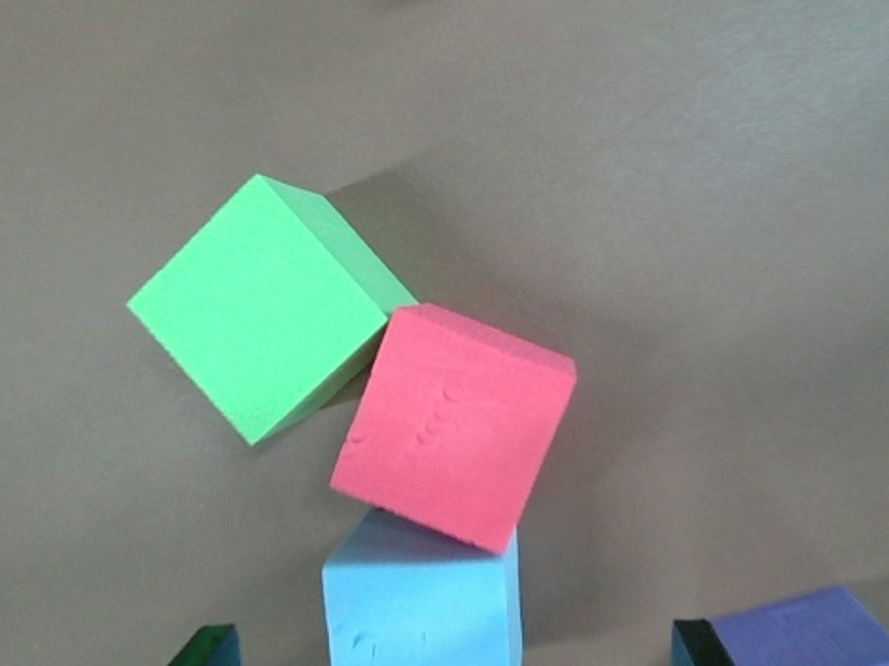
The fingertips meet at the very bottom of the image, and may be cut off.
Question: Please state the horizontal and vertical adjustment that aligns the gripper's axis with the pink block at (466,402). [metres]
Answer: 0.001 m to the left, 0.042 m up.

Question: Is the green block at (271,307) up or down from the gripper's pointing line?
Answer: Up.

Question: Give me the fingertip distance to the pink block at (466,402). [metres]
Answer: About 0.080 m.

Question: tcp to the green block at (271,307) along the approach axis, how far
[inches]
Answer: About 2.8 in.

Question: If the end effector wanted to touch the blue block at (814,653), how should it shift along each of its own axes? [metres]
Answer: 0.116 m to the right, 0.046 m down, 0.076 m forward.

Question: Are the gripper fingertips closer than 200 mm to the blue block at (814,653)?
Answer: Yep.

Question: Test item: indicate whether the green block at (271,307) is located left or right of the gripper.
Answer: Left.

